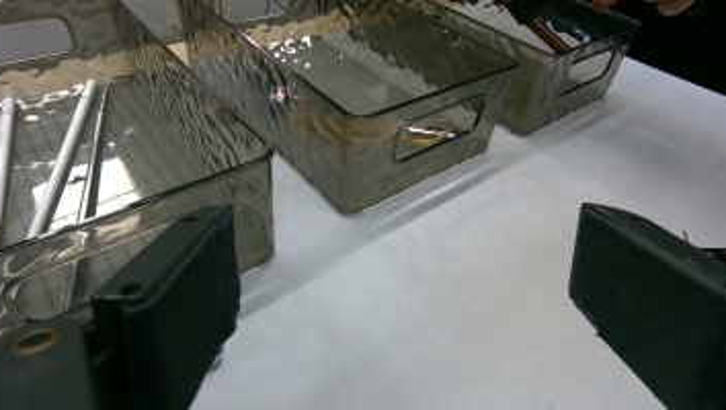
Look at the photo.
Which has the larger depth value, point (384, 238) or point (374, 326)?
point (384, 238)
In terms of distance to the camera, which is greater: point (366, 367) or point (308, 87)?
point (308, 87)
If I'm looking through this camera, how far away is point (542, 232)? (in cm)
29.9
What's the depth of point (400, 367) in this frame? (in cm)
22.0
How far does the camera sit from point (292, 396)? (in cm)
20.5
